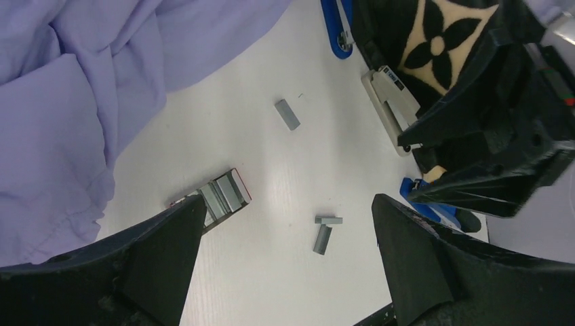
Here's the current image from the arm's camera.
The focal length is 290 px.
Please tell me the depth of the single strip at pixel (287, 115) as seen from the camera.
345 mm

What's the camera's distance to point (272, 274)?
323 mm

Depth to point (124, 17), please.
197 mm

As seen in the photo, which lies farther from the camera: point (489, 21) or point (154, 149)?
point (489, 21)

